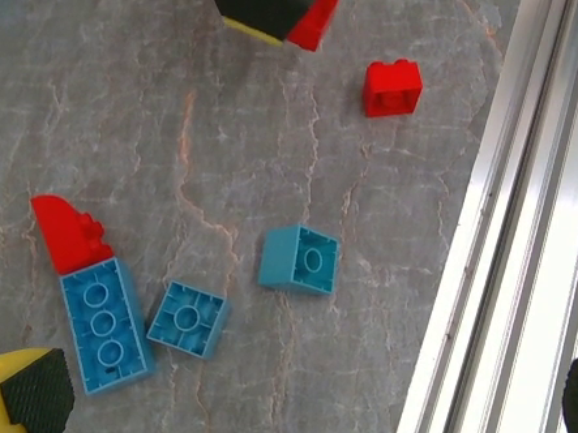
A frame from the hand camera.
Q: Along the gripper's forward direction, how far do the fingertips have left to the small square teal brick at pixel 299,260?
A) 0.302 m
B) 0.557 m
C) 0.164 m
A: C
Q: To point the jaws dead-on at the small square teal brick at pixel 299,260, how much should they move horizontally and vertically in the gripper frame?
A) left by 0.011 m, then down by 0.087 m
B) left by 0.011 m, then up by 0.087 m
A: A
